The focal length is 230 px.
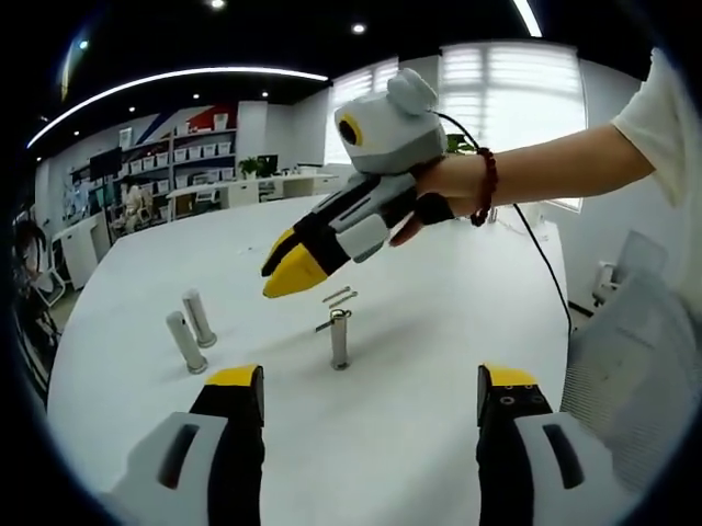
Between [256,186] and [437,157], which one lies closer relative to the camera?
[437,157]

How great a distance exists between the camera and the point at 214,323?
0.241 metres

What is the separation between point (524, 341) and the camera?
0.796 ft

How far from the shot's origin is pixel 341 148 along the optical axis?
11.848 ft

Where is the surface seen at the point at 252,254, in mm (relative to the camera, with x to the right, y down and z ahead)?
(-236, -26, 437)

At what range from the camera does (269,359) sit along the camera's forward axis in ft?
0.678

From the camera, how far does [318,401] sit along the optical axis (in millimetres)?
171

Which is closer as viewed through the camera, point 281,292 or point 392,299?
point 281,292

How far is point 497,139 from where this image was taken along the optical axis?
1853 millimetres

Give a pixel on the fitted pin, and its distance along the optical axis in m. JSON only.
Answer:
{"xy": [341, 343], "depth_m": 0.196}

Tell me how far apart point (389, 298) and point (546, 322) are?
256mm

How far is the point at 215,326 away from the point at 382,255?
0.335m

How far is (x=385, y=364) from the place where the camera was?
8.55 inches

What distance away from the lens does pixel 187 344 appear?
158mm

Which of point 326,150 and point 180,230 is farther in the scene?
point 326,150

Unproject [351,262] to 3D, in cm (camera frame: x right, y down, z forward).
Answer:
(-2.9, -0.9, 43.1)

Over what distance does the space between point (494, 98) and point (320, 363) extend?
274.0 centimetres

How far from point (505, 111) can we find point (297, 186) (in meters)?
3.045
